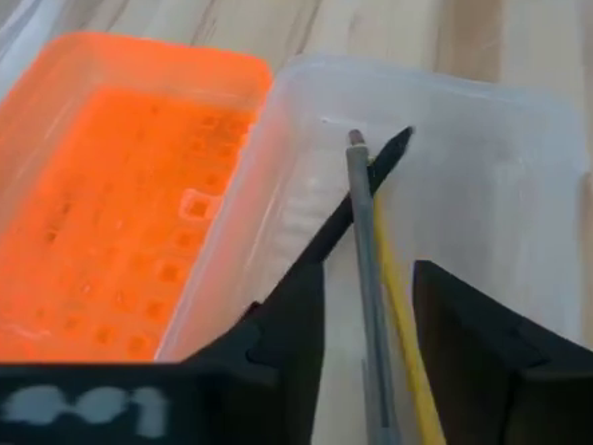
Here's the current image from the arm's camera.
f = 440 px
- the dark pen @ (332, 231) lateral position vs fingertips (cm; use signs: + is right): -1.1
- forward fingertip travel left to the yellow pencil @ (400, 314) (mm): 56
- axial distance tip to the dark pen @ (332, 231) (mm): 73
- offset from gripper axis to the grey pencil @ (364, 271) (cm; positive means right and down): (0.3, 3.4)
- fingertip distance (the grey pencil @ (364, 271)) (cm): 7.8
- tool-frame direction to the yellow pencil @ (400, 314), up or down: down
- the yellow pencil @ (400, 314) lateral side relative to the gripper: right
